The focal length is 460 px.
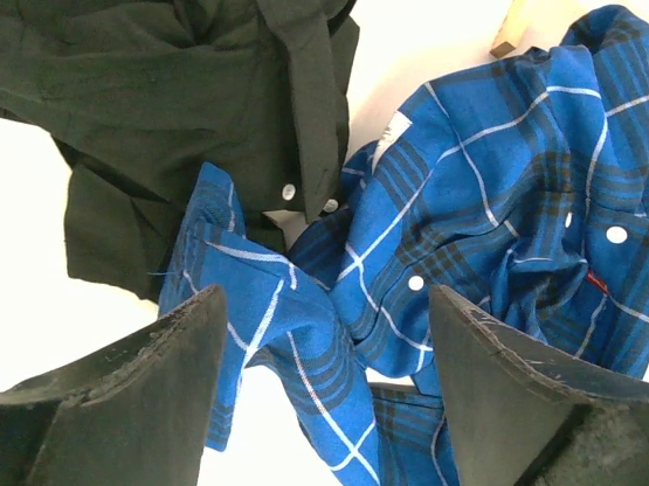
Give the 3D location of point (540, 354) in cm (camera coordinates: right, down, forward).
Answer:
(4.2, 2.2, 8.7)

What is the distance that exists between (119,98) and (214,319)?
5.90 inches

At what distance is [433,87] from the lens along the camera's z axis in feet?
1.024

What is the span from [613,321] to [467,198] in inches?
4.96

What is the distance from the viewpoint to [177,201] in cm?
27.5

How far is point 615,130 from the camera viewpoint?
0.297 meters

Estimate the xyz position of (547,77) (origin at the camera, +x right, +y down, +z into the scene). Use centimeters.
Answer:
(14.1, -10.5, 28.3)

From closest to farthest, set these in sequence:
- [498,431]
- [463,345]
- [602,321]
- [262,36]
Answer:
[498,431], [463,345], [262,36], [602,321]

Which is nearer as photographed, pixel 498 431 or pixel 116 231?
pixel 498 431

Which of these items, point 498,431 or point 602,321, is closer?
point 498,431

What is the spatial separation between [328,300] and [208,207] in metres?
0.082

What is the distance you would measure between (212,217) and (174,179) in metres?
0.042

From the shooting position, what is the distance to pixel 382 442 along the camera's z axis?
1.096 feet

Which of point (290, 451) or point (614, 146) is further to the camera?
point (290, 451)

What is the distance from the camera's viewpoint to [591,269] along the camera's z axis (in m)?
0.310

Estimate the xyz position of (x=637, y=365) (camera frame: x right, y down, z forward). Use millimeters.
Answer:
(201, 78, 285)

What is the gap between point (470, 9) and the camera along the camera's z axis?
398 millimetres

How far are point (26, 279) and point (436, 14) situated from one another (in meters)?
0.373

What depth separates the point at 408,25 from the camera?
14.85 inches

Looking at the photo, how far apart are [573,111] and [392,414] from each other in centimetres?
25.0

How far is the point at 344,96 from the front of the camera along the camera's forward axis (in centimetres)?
34.9

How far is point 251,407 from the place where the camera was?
1.079 feet

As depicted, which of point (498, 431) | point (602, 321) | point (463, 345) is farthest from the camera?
point (602, 321)
